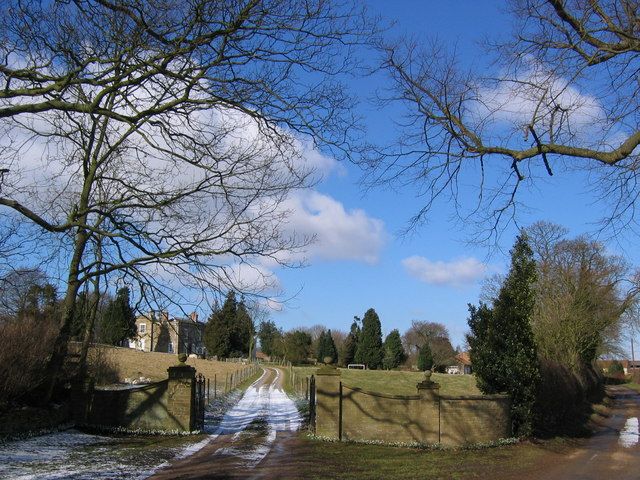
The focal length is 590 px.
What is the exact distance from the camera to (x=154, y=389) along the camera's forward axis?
1551 cm

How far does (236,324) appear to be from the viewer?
575 inches

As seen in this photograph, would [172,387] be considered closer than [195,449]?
No

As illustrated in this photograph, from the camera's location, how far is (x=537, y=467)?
1284 cm

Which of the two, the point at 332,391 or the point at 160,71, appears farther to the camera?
the point at 332,391

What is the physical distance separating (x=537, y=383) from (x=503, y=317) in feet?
7.39

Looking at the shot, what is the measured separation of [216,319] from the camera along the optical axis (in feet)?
48.1

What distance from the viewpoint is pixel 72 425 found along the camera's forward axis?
15312 mm

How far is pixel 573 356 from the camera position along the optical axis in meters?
31.3

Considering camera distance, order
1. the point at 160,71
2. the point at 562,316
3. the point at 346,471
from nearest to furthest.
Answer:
the point at 160,71 → the point at 346,471 → the point at 562,316

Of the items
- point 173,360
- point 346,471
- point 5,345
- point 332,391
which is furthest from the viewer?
point 173,360

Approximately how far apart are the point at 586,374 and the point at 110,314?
86.7ft

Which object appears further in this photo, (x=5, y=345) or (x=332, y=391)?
(x=332, y=391)

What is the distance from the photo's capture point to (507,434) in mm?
16578

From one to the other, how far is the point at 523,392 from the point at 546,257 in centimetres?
2634

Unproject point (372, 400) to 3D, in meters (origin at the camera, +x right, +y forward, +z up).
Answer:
(1.36, 15.39, -4.16)

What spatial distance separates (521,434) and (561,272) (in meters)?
23.9

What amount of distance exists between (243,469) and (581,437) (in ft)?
47.8

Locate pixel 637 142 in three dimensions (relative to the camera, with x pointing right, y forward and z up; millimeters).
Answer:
(4139, 7746, 1271)

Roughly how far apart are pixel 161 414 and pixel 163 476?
20.5 feet

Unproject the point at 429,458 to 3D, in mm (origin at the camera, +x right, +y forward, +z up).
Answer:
(2419, 13125, -4826)

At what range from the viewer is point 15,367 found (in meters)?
13.2

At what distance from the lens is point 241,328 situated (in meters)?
14.8
